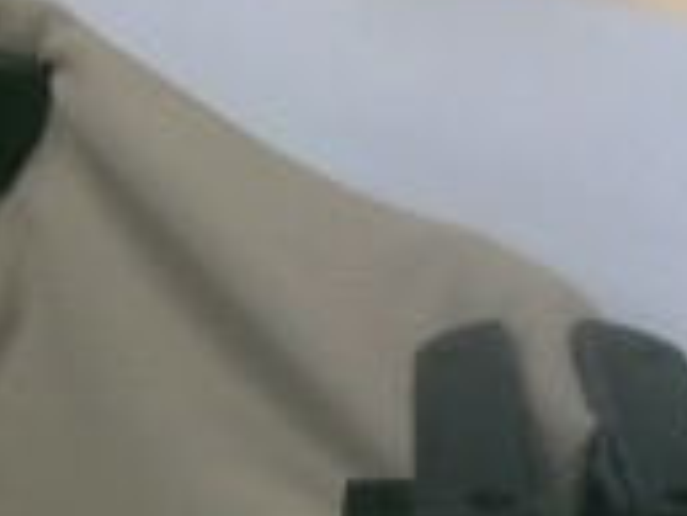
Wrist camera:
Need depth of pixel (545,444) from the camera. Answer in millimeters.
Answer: Depth: 90 millimeters.
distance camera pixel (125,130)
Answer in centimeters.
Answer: Approximately 18.2 centimeters.
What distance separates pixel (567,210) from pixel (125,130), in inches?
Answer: Roughly 7.0 inches in a straight line.
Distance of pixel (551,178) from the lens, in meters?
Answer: Roughly 0.343 meters.
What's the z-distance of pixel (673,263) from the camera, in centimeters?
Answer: 30.4 centimeters or so.
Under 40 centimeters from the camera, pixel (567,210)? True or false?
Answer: true
